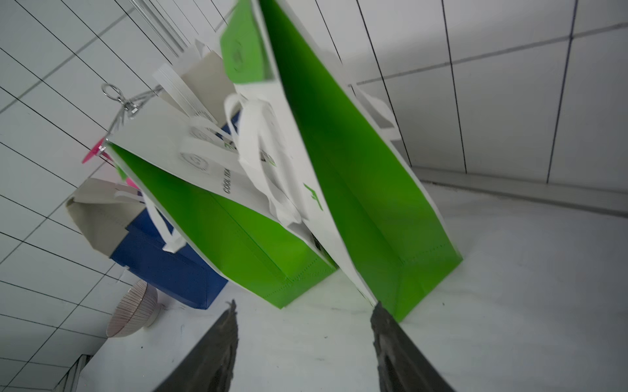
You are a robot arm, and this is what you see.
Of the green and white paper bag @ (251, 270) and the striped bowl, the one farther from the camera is the striped bowl.
